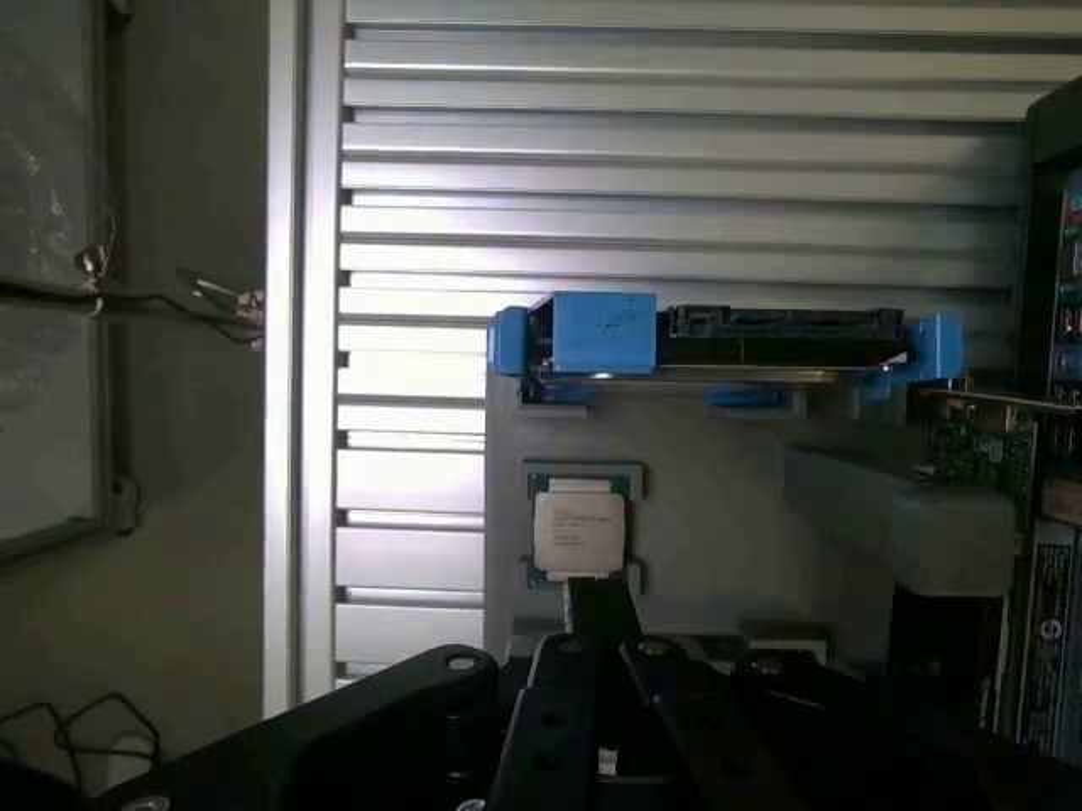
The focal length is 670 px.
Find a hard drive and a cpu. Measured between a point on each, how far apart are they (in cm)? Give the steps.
Hard drive: at (727, 338), depth ≈ 17.2 cm
Cpu: at (580, 526), depth ≈ 31.2 cm
Offset in the image plane ≈ 7.8 cm
Depth offset = 31.2 − 17.2 = 14.0 cm
Total distance = √(offset in the image plane² + depth offset²) = √(7.8² + 14.0²) = 16.0 cm
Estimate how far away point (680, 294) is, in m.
0.33
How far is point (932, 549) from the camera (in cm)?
18.5
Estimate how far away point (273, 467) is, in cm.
33.3
